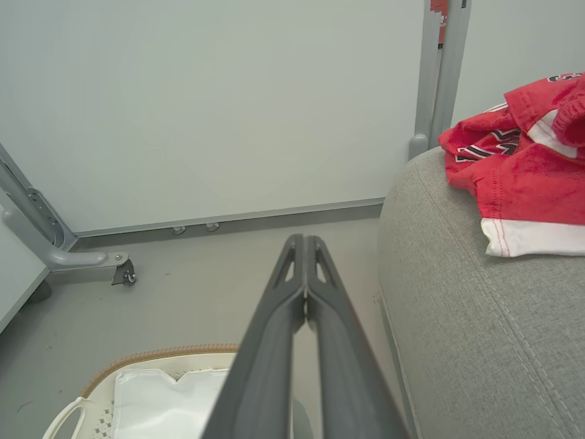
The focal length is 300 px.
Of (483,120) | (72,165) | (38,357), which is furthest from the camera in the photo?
(72,165)

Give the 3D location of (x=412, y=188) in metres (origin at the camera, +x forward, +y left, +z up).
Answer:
(0.378, -0.152, 0.040)

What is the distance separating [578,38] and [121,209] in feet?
3.56

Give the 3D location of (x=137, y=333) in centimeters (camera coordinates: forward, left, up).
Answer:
(66.1, 35.5, -26.1)

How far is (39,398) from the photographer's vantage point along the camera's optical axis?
56.8 cm

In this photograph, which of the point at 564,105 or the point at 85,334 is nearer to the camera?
the point at 564,105

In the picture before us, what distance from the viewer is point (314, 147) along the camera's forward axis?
702mm

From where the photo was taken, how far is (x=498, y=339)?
0.676ft

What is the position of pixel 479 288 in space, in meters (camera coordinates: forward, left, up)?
(0.237, -0.154, -0.056)

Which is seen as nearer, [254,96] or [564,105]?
[564,105]

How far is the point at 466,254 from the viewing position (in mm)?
263

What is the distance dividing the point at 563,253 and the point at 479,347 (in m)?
0.09

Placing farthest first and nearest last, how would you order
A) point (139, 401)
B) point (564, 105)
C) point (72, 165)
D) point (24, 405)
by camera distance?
1. point (72, 165)
2. point (24, 405)
3. point (139, 401)
4. point (564, 105)

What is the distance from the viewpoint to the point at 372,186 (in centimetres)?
75.7

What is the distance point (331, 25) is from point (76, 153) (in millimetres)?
648

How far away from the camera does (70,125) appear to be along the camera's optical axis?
68.8cm

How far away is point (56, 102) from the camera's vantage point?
656 millimetres

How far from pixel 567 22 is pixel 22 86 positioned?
1079mm

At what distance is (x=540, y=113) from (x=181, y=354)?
51.5 centimetres

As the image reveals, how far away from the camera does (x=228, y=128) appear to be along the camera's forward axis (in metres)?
0.68

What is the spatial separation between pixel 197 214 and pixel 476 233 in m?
0.71

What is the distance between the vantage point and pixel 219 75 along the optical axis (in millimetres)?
619

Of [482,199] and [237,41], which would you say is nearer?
[482,199]
